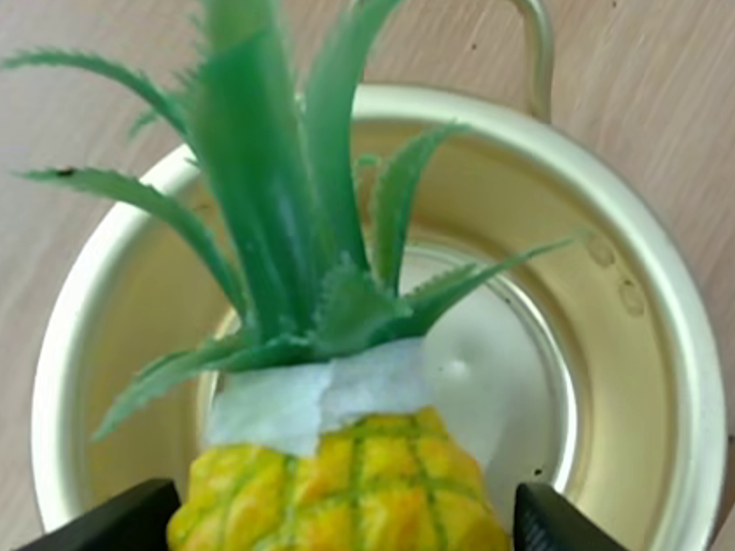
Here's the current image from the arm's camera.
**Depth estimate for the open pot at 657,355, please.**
approx. 163 millimeters

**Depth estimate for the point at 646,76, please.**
approx. 248 millimeters

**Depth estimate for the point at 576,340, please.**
approx. 211 millimeters

